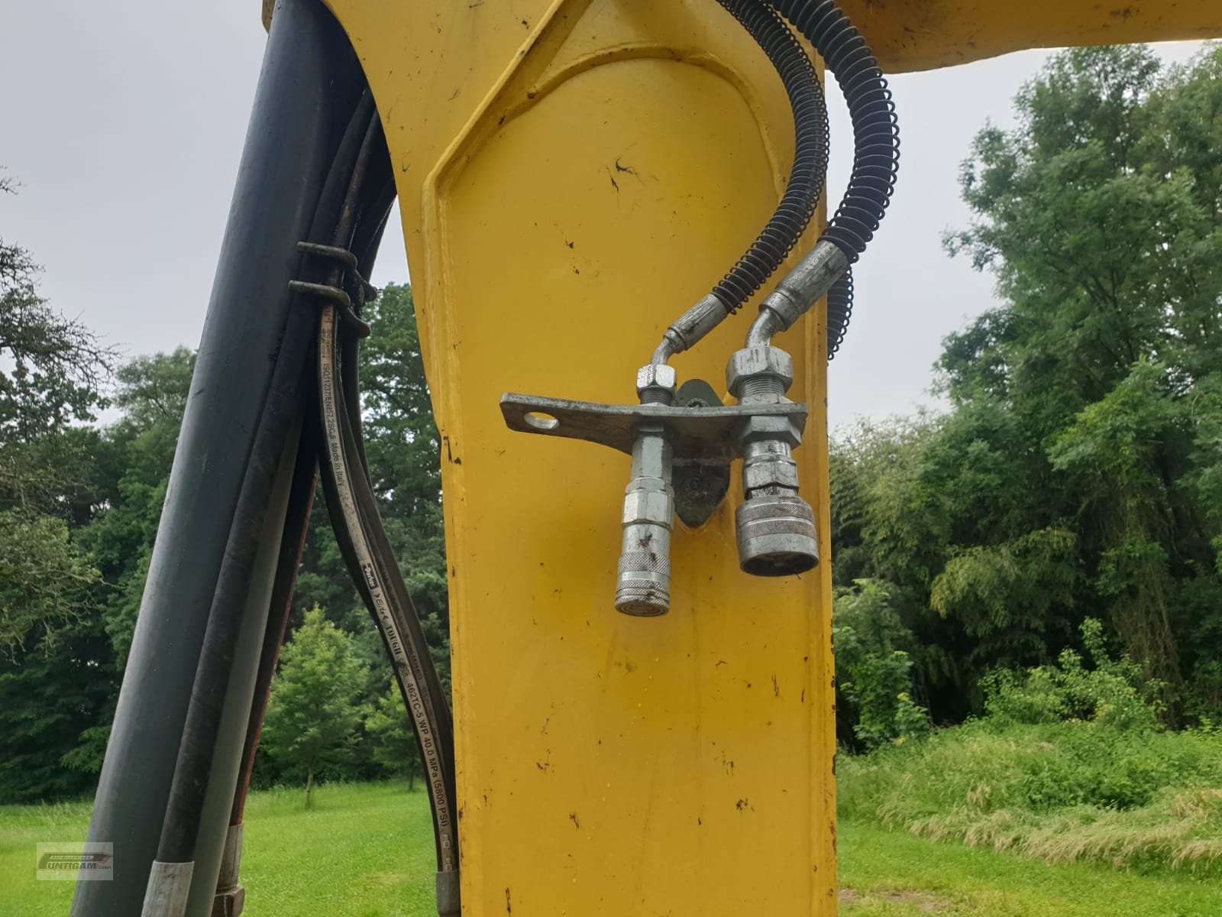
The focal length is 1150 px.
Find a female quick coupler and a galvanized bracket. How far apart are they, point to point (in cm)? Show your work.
Female quick coupler: pixel (770, 472), depth: about 66.5 cm
Galvanized bracket: pixel (684, 431), depth: about 69.4 cm
Difference in the image plane: about 5.4 cm
Depth difference = 69.4 - 66.5 = 2.9 cm
Total distance = sqrt(difference in the image plane^2 + depth difference^2) = sqrt(5.4^2 + 2.9^2) = 6.1 cm
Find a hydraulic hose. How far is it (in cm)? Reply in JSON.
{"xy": [244, 547], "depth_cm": 86.9}
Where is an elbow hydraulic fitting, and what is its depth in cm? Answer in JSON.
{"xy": [649, 507], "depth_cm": 66.4}
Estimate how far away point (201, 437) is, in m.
0.886
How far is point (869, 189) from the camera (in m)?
0.788
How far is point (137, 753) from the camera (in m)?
0.849
